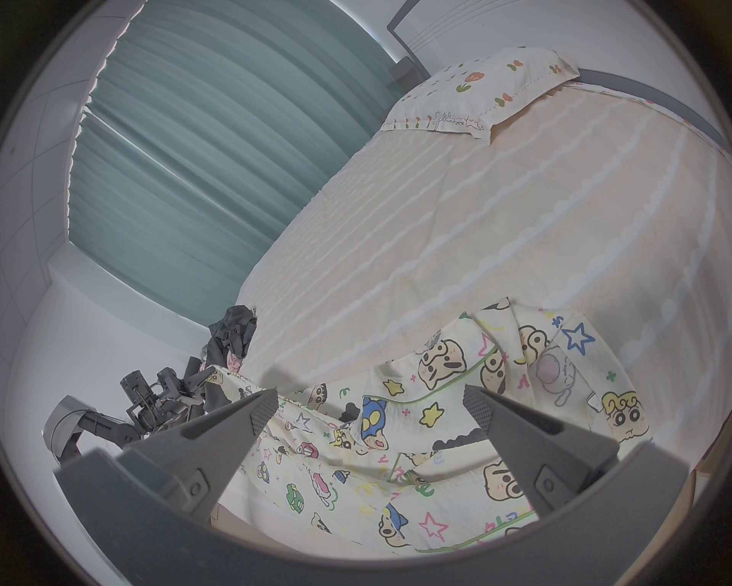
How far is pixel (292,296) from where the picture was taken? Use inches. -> 21.7
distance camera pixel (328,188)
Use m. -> 0.975
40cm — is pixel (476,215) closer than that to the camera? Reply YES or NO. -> YES
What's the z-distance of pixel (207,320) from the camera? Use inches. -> 82.6
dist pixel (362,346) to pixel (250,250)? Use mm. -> 1781
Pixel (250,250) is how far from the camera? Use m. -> 1.632
